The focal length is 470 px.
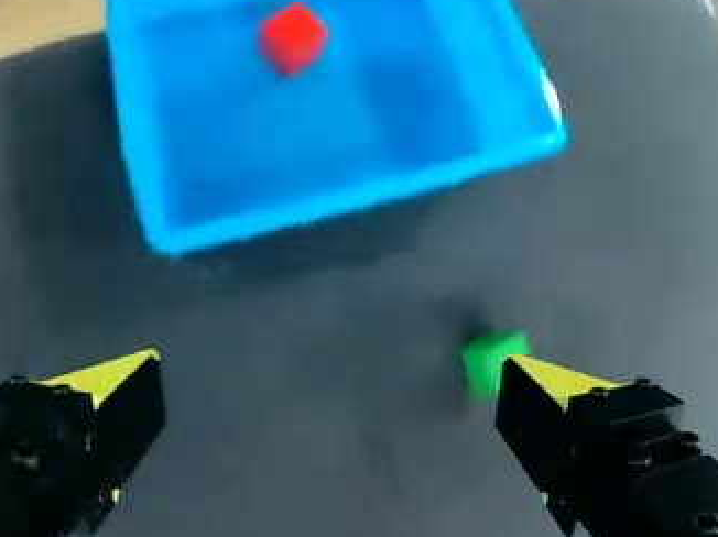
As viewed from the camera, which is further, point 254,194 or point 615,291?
point 615,291

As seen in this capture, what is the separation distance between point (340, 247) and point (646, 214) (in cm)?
28.0

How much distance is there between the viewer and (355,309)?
0.269 m

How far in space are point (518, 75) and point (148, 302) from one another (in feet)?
0.817

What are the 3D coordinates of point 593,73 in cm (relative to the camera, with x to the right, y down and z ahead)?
(21.5, -16.5, 35.3)

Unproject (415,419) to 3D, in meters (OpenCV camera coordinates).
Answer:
(0.035, 0.093, 0.275)

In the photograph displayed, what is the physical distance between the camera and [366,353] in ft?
0.883

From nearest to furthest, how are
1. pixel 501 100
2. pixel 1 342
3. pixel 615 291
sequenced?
pixel 1 342 < pixel 501 100 < pixel 615 291

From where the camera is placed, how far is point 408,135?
28.6 centimetres

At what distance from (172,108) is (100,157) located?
0.052 metres

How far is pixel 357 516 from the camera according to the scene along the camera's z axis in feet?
0.851

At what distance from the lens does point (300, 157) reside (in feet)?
0.868

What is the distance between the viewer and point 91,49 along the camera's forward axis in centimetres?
23.2

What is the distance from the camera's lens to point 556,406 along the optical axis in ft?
0.256

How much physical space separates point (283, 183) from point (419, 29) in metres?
0.153

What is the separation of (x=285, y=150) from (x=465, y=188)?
0.121 metres

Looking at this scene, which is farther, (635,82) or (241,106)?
(635,82)

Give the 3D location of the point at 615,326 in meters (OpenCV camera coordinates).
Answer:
(0.204, 0.054, 0.331)

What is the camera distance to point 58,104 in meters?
0.224

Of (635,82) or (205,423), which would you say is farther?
(635,82)

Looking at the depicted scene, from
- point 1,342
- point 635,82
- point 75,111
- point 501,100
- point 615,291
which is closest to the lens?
point 1,342

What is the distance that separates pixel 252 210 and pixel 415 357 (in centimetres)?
13.0

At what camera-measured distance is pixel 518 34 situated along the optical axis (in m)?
0.238
